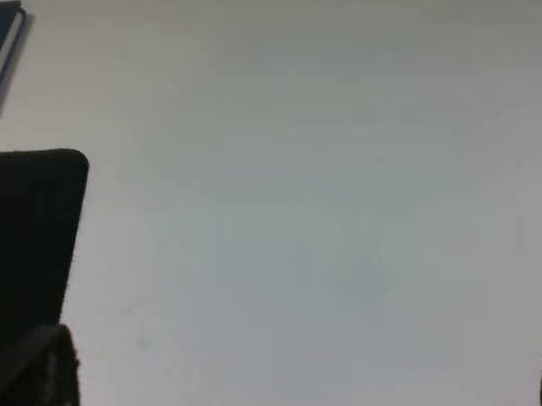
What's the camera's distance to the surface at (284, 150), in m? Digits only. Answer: 0.51
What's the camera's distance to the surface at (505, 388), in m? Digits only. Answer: 0.38
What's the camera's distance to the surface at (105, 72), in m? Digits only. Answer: 0.58
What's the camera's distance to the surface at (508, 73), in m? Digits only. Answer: 0.57
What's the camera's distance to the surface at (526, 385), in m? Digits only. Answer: 0.38
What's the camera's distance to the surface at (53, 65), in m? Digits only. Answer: 0.59
